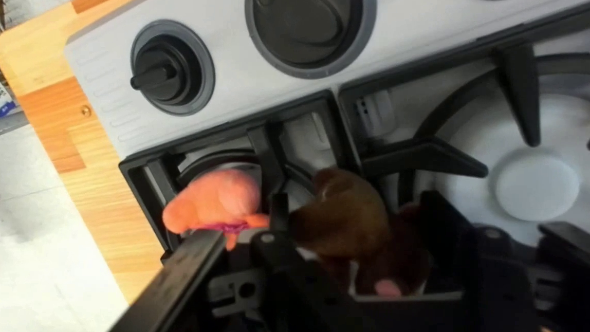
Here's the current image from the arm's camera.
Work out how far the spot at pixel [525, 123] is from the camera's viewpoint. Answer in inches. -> 5.5 in
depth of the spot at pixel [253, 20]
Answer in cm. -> 17.2 cm
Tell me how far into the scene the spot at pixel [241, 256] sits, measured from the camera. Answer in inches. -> 4.7 in
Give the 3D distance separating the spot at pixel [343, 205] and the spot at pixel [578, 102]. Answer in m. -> 0.099 m
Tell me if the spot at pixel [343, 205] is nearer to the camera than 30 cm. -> yes
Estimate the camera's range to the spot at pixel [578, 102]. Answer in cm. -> 14.5 cm
